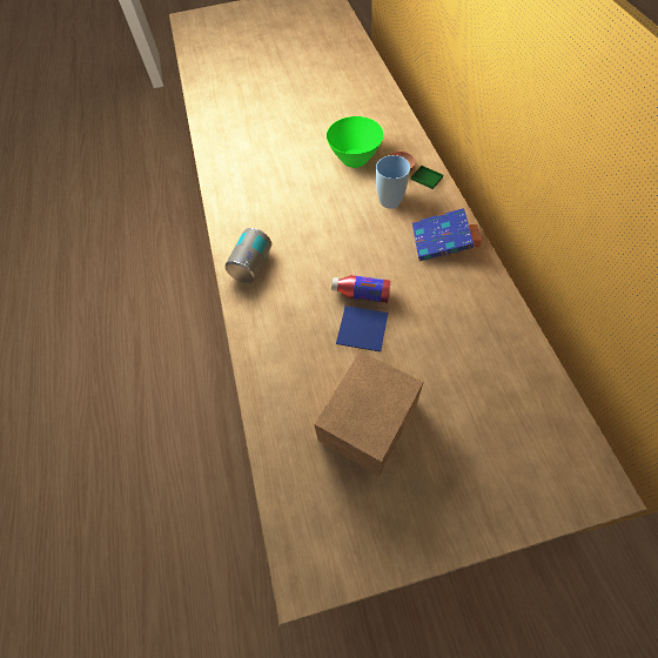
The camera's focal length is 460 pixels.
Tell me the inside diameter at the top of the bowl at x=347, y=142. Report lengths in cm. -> 15
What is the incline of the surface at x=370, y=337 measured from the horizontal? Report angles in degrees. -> 0
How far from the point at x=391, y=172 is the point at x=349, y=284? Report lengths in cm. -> 35
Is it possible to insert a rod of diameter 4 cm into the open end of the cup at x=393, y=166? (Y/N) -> Y
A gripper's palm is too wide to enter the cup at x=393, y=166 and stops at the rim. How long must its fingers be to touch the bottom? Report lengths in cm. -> 11
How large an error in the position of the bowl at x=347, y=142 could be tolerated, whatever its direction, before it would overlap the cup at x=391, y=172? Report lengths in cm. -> 7
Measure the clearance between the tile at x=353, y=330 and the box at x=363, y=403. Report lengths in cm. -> 6
